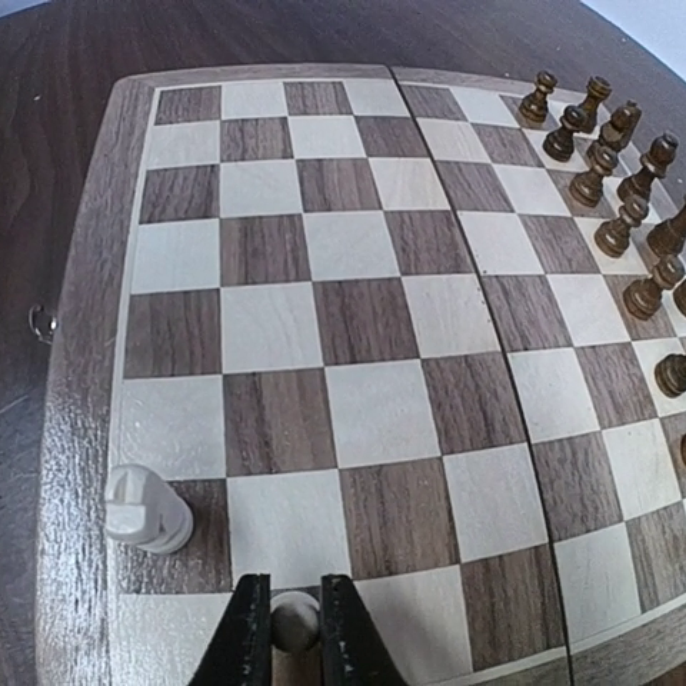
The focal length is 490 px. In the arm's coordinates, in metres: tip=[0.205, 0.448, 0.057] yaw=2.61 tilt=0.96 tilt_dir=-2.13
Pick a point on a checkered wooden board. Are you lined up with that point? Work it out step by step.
Checkered wooden board: pixel (383, 358)
Spot straight below the gripper: (294, 599)
Offset right in the picture ≈ 0.029 m
Offset up in the picture ≈ 0.068 m
Picture right, in the arm's axes = (cos(yaw), sin(yaw)) = (cos(2.61), sin(2.61)) = (-0.862, 0.507)
Picture up, in the arm's axes = (-sin(yaw), cos(yaw)) = (-0.507, -0.862)
Move = offset right × picture right + offset up × picture up = 0.029 × (-0.862, 0.507) + 0.068 × (-0.507, -0.862) = (-0.059, -0.044) m
Target = tip + move = (0.205, 0.448) + (-0.059, -0.044) = (0.146, 0.404) m
Distance to move = √((-0.059)² + (-0.044)²) = 0.074 m
Lined up (within 0.02 m)? 0.074 ≥ 0.02, so no
